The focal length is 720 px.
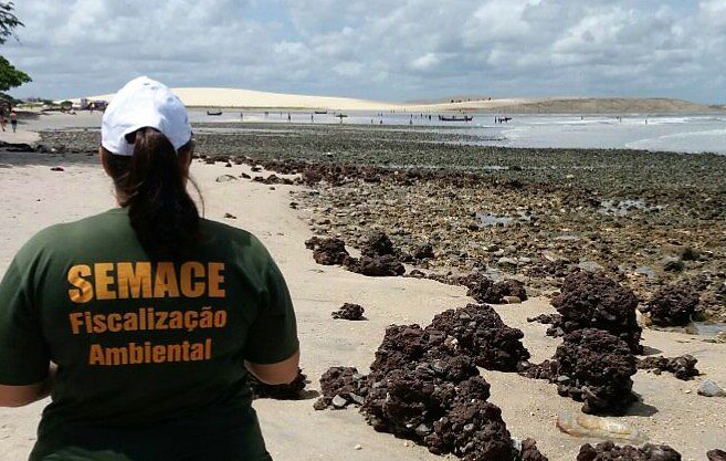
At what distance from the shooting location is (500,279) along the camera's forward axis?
10309 mm

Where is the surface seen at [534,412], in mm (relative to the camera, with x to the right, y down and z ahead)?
(1239, 1318, 5229)

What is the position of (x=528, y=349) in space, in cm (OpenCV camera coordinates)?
(154, 111, 670)

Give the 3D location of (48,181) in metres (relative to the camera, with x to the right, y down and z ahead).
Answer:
(-7.24, -1.12, 16.61)

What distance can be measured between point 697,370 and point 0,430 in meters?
5.32

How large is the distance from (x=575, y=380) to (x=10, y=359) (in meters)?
4.41

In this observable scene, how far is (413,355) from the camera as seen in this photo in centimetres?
547

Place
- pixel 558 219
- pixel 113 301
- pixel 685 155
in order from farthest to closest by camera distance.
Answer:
pixel 685 155
pixel 558 219
pixel 113 301

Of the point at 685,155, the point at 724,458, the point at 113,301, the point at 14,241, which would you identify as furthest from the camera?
the point at 685,155

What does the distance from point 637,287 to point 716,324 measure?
171 centimetres

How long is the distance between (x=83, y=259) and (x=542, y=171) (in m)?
26.9

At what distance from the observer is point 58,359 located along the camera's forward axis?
6.64ft

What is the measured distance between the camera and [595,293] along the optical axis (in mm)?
6481

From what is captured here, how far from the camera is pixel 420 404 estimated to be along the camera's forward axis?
15.2 feet

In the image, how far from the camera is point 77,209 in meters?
13.0

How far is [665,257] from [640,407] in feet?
24.4

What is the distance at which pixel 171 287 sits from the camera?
1978 millimetres

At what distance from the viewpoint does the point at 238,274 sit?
2064mm

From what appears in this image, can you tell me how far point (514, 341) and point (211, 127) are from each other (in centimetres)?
6367

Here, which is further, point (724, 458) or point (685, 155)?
point (685, 155)

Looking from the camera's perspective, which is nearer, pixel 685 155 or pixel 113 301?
pixel 113 301

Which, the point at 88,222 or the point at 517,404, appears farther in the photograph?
the point at 517,404

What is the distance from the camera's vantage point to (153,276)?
1.96 metres
